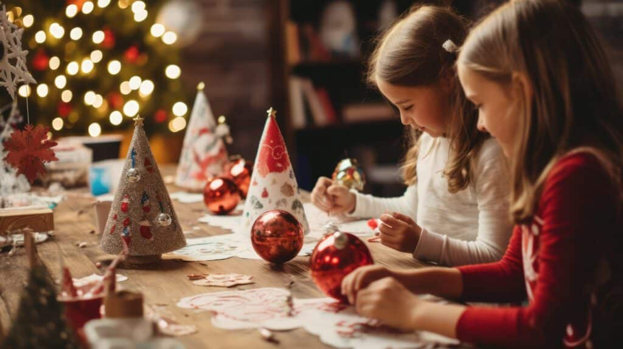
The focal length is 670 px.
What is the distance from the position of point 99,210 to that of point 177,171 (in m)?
0.72

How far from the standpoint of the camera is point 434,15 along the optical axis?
1.52 m

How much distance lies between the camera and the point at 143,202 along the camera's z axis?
1.31 metres

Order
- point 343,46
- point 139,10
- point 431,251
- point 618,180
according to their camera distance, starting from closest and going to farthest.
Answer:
point 618,180
point 431,251
point 139,10
point 343,46

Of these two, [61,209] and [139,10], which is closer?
[61,209]

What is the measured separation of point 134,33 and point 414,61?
7.17 feet

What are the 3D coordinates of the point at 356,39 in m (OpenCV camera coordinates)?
(0.27, -0.82, 4.10)

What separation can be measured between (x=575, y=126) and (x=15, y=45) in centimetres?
111

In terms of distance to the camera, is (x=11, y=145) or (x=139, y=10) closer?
(x=11, y=145)

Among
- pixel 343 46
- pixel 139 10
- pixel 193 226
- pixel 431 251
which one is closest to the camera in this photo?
pixel 431 251

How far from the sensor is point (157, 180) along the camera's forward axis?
4.38ft

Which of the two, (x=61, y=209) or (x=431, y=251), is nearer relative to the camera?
(x=431, y=251)

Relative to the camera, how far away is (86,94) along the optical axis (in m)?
3.21

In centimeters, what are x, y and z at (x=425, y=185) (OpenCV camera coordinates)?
(27, 3, 161)

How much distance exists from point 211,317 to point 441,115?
2.45 ft

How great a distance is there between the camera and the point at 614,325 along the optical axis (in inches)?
38.2

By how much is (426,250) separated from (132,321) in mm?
669

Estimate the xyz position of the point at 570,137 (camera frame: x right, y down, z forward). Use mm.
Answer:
(366, -53, 950)

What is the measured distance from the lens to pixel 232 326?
0.96 m

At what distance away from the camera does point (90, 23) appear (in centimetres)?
316

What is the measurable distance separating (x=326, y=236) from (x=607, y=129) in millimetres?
478

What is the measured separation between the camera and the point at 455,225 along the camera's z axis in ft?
4.96

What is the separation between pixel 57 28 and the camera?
2965 millimetres
